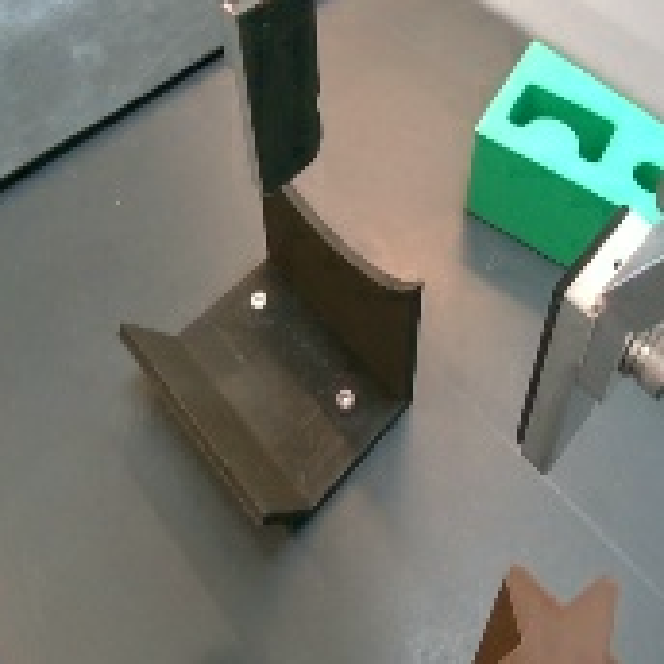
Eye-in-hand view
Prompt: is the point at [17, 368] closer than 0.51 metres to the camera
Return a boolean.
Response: true

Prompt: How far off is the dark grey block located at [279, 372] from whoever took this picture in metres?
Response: 0.346 metres

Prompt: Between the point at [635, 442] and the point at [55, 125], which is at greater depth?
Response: the point at [55, 125]

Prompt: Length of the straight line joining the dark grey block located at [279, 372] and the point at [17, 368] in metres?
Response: 0.156 metres

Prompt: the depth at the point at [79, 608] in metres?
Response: 0.292 metres

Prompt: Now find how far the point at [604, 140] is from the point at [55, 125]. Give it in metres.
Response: 0.382 metres

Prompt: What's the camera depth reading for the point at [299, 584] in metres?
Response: 0.291 metres

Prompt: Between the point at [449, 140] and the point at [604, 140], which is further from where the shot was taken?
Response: the point at [449, 140]

